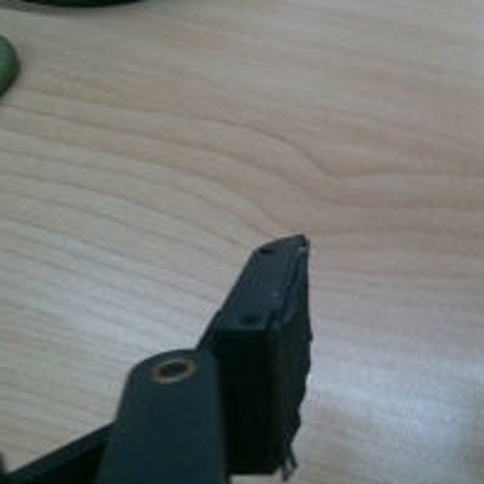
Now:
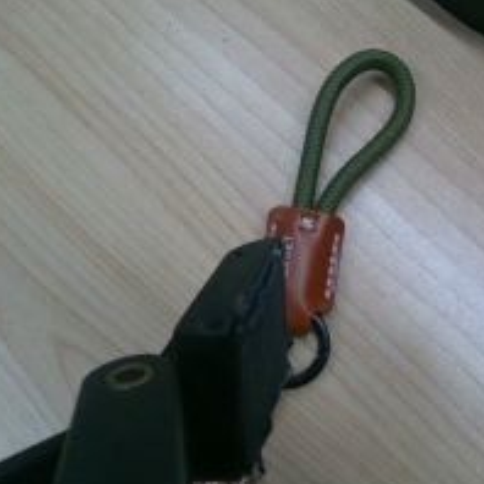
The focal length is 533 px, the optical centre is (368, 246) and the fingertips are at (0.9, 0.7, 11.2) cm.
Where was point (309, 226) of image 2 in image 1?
out of view
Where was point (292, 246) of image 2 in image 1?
out of view
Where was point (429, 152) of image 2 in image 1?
[37, 86]
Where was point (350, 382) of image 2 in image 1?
out of view
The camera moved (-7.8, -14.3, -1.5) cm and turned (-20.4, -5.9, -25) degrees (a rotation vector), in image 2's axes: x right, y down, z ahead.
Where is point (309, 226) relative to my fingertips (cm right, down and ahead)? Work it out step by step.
Match in image 1: out of view, so can't triangulate
Depth ≈ 17.2 cm
Right of the camera = (x - centre x) × depth / focal length = (309 - 368) × 17.2 / 533 = -1.9 cm
Down from the camera = (y - centre y) × depth / focal length = (226 - 246) × 17.2 / 533 = -0.6 cm
Offset = (right, down, depth) - fingertips = (-1.9, -0.6, 17.2) - (0.9, 0.7, 11.2) = (-2.8, -1.3, 6.0) cm
Is that point where the fingertips would close? no
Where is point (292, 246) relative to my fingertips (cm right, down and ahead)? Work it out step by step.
Match in image 1: out of view, so can't triangulate
Depth ≈ 17.0 cm
Right of the camera = (x - centre x) × depth / focal length = (292 - 368) × 17.0 / 533 = -2.4 cm
Down from the camera = (y - centre y) × depth / focal length = (246 - 246) × 17.0 / 533 = 0.0 cm
Offset = (right, down, depth) - fingertips = (-2.4, 0.0, 17.0) - (0.9, 0.7, 11.2) = (-3.3, -0.7, 5.8) cm
Is that point where the fingertips would close? no
